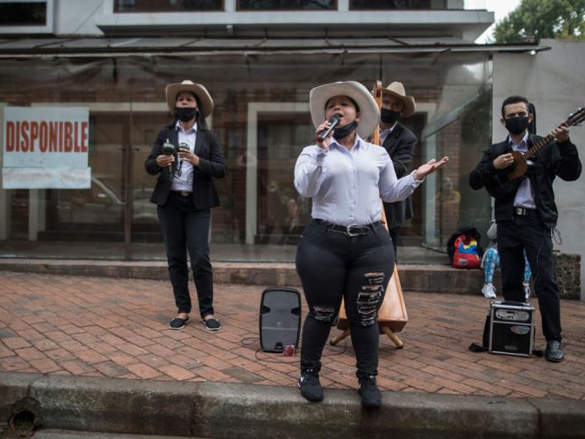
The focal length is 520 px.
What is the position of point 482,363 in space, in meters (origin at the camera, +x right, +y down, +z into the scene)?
(1.43, 1.09, 3.95)

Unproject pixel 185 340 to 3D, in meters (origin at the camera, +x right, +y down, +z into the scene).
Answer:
(-0.88, 1.00, 4.28)

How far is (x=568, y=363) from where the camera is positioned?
13.2 feet

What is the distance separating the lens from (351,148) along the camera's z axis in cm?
315

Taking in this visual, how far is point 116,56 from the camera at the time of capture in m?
7.63

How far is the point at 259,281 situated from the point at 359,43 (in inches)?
150

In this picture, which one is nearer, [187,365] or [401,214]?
[187,365]

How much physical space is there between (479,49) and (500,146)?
349cm

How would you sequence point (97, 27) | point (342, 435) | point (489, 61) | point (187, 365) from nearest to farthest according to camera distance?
1. point (342, 435)
2. point (187, 365)
3. point (489, 61)
4. point (97, 27)

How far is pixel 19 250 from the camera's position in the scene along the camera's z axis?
784 cm

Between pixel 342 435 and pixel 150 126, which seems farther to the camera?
pixel 150 126

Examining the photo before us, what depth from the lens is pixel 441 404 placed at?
10.1 ft

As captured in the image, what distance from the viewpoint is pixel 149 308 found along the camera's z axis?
546 centimetres

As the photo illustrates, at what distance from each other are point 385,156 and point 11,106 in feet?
22.7

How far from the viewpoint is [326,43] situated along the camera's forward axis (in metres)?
7.64

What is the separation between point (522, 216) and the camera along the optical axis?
419 centimetres

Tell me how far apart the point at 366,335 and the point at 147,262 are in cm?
521

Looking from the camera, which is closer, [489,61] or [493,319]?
[493,319]

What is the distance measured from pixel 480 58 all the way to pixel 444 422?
5941 mm

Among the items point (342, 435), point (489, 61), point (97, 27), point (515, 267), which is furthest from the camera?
point (97, 27)

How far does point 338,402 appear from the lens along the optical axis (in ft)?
10.0

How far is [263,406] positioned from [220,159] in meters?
2.47

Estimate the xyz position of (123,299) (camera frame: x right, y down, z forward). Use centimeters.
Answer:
(-190, 90, 584)
